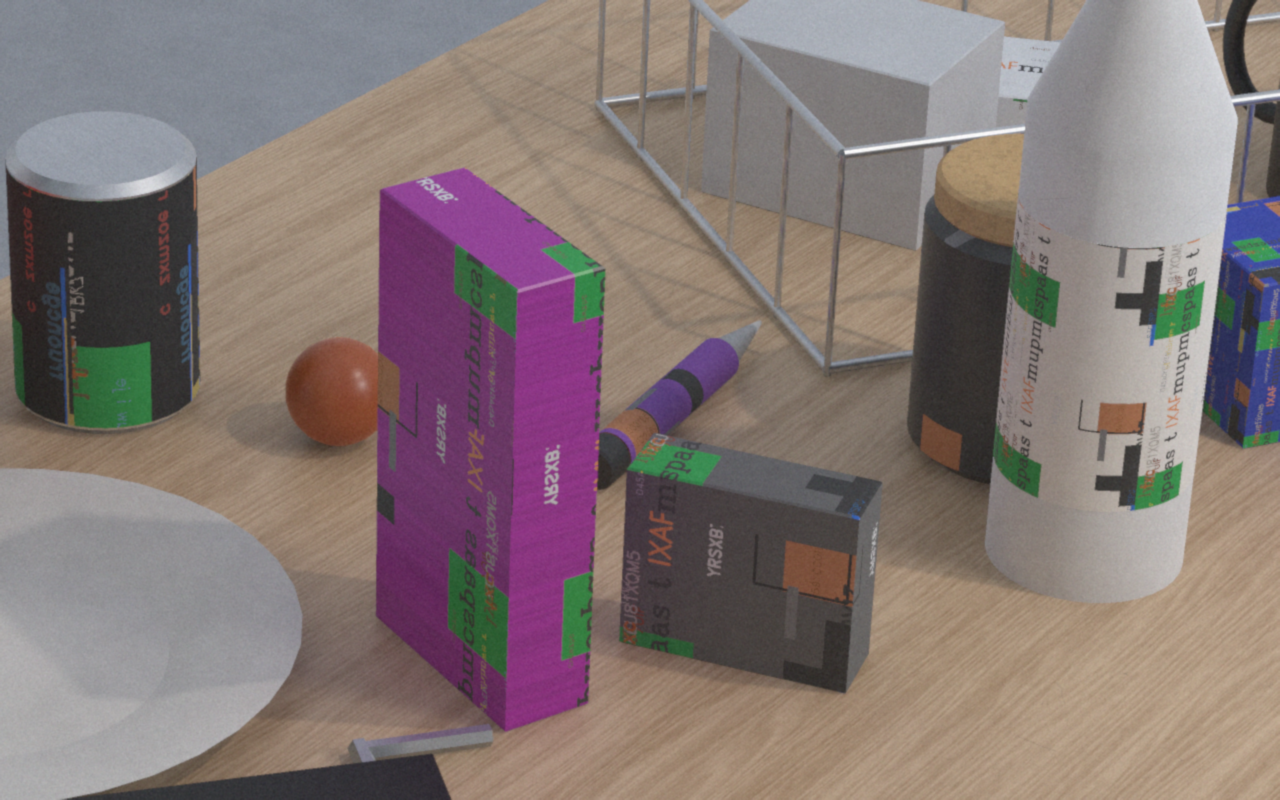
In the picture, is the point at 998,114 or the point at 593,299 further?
the point at 998,114

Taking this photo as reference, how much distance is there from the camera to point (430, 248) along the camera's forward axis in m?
1.37

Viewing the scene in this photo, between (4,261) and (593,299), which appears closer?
(593,299)

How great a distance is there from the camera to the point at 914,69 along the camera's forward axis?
5.654 feet

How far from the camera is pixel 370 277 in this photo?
1709 mm

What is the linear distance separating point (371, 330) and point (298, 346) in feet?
0.11

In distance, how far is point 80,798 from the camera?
52.35 inches

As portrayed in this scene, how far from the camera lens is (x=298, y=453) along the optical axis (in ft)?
5.17

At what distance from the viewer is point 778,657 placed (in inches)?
56.81

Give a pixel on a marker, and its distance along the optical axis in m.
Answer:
[670, 401], 1.590 m

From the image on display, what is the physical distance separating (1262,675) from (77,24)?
2888 mm

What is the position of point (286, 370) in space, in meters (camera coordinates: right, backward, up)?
(-0.145, -1.634, 0.012)

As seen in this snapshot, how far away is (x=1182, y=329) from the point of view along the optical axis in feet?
4.77

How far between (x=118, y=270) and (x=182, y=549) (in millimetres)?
124

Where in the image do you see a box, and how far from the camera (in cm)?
(487,444), 136.8 cm

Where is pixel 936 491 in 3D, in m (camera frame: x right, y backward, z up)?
(0.116, -1.570, -0.036)

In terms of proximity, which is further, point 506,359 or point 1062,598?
point 1062,598

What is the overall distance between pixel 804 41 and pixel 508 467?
441 mm

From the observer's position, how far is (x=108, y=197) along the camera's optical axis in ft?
5.01
